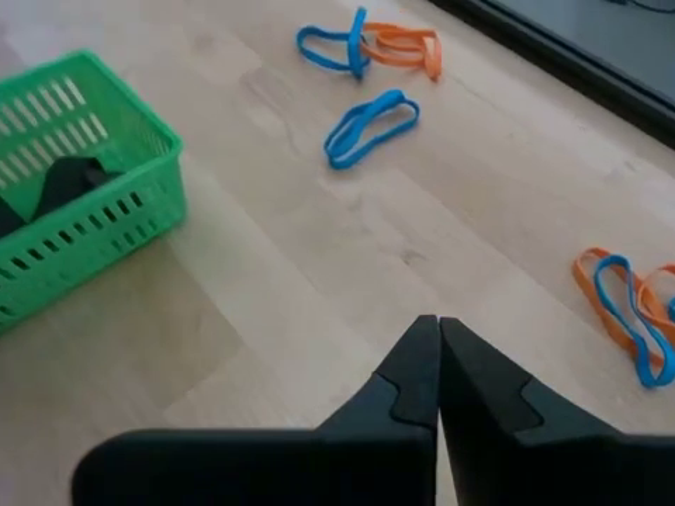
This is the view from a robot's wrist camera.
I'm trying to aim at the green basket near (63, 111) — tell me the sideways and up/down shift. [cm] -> Left: 21.1 centimetres, up: 4.2 centimetres.
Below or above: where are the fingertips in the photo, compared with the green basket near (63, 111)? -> Below.
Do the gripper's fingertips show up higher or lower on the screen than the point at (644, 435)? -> Higher.
